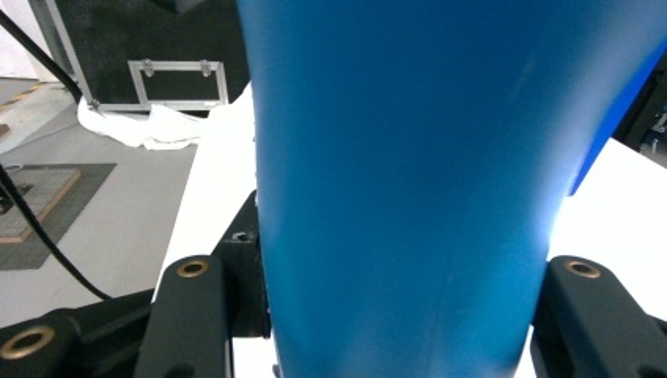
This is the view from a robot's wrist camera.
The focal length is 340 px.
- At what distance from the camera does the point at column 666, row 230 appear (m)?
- 0.310 m.
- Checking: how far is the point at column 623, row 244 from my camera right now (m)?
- 0.293 m.
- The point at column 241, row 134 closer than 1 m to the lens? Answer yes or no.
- Yes.
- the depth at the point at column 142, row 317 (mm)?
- 70 mm.
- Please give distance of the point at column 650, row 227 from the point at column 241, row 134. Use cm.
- 43.6 cm.
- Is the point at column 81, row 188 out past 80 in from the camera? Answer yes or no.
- No.
